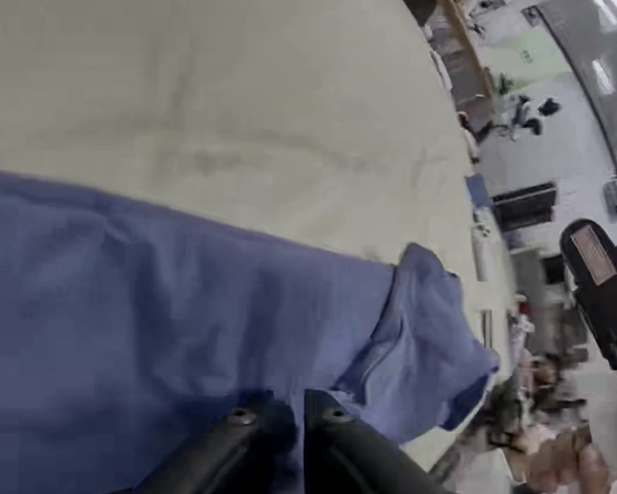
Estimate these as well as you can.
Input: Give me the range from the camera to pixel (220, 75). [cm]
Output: About 15.8cm
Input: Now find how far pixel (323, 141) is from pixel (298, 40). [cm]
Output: About 9.0cm
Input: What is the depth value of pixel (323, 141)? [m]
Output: About 0.229m
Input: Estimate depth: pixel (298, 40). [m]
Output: About 0.234m
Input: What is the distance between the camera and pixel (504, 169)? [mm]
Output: About 4248mm
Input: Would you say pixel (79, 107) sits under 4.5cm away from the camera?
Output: No
